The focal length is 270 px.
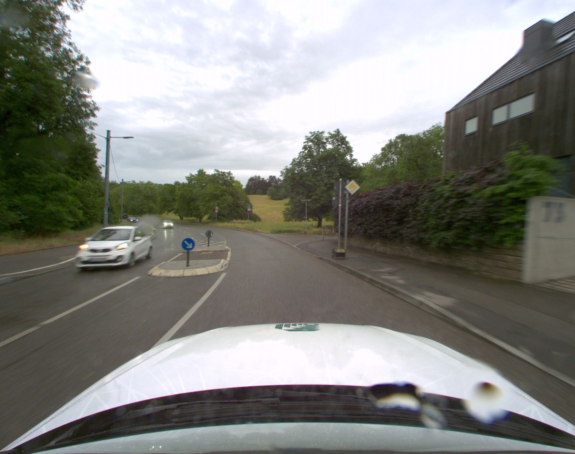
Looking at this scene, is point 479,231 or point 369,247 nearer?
point 479,231

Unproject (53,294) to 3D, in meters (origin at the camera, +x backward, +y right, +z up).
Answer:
(-6.09, -5.15, -1.47)

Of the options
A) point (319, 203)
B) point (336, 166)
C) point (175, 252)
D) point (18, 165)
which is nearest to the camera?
point (175, 252)

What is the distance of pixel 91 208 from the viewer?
1257 inches

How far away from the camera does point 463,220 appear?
6955mm

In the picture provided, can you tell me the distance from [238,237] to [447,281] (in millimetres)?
20776

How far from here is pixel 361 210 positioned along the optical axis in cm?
1311

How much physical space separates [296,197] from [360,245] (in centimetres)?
1996

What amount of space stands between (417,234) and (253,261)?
5.96 metres

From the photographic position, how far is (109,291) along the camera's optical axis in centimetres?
627

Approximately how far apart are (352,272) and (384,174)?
6855cm

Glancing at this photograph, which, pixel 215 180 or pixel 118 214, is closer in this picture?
pixel 118 214

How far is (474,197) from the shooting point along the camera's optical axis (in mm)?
6679

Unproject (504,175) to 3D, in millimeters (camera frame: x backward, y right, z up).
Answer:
(-6279, 5205, 1219)

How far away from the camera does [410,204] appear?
932 centimetres

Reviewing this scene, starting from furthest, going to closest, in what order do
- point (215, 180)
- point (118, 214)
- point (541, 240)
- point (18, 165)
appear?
point (215, 180) > point (118, 214) > point (18, 165) > point (541, 240)

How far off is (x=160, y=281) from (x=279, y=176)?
102 ft

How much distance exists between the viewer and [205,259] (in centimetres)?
1109

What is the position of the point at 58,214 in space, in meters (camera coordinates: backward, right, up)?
(-19.66, -16.36, 0.92)

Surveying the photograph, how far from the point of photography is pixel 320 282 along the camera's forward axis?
6.70 metres

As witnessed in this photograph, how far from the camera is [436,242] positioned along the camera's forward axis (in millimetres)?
7851

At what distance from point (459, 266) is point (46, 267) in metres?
13.4

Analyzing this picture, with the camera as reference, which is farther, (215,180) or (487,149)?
(215,180)
